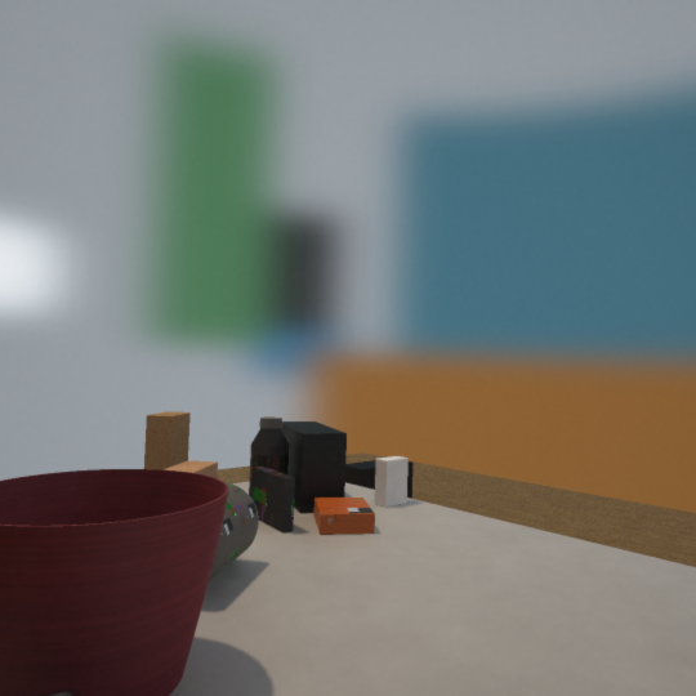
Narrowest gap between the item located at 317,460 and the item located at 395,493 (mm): 52
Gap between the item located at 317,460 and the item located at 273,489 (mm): 46
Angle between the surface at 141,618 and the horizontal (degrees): 78
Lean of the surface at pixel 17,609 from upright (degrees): 11
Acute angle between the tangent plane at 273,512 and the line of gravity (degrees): 0
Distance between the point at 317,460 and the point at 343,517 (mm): 111
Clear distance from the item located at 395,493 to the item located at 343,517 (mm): 54
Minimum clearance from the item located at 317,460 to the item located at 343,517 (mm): 16
